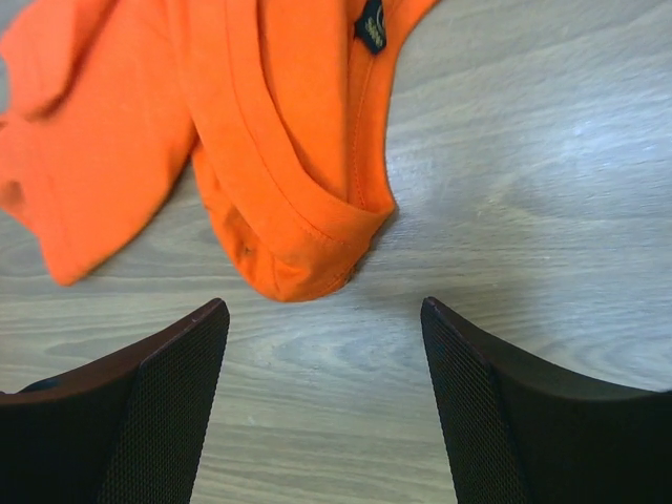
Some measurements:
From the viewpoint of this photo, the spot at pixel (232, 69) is 172 mm away.
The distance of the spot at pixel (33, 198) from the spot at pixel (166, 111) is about 120 mm.
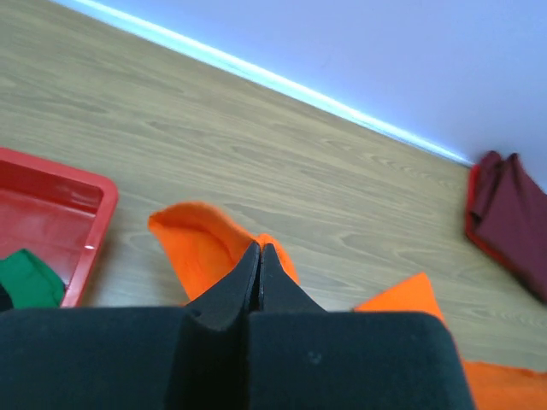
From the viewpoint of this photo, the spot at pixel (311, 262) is 486 mm away.
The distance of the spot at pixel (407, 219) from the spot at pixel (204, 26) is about 463 mm.
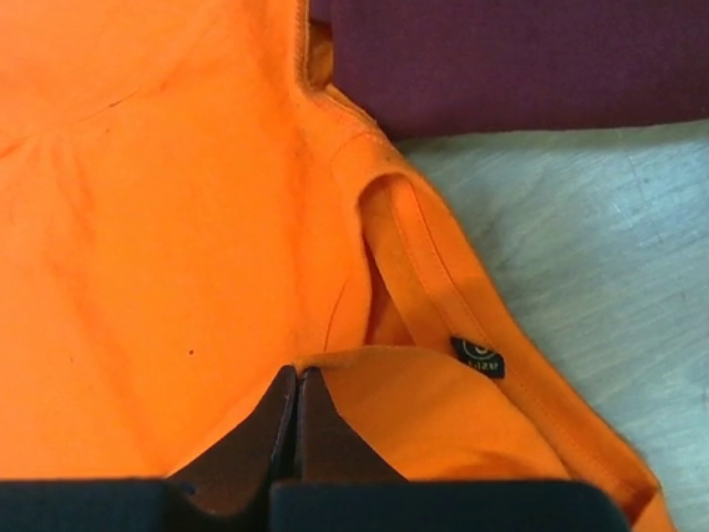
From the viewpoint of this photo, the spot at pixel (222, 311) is 261 mm away.
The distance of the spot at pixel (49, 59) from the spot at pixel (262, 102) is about 125 mm.
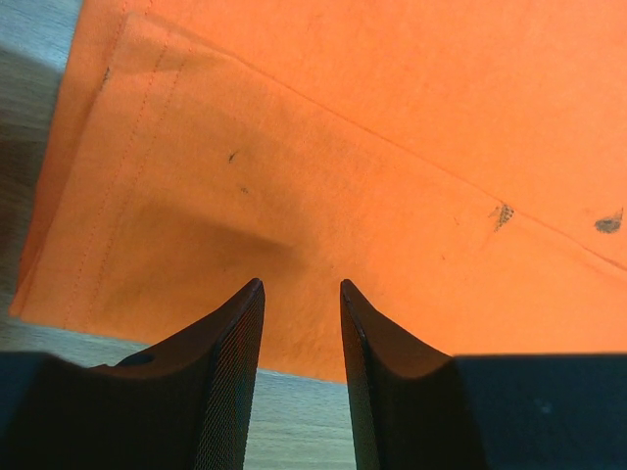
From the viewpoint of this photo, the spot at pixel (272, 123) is 158 mm away.
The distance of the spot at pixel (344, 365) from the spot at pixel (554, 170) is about 156 mm.
